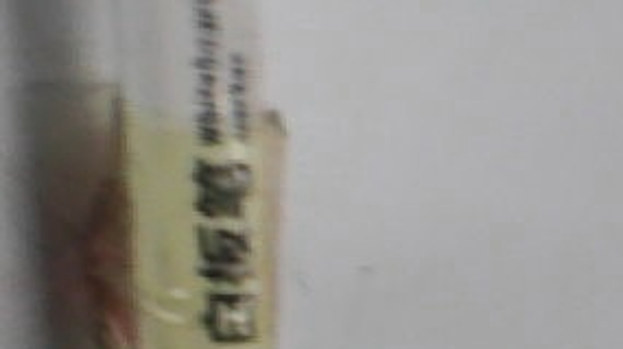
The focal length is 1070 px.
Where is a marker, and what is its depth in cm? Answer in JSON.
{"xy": [191, 347], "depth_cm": 11.8}
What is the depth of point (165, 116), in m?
0.109
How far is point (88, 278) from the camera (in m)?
0.136
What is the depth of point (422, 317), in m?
0.183
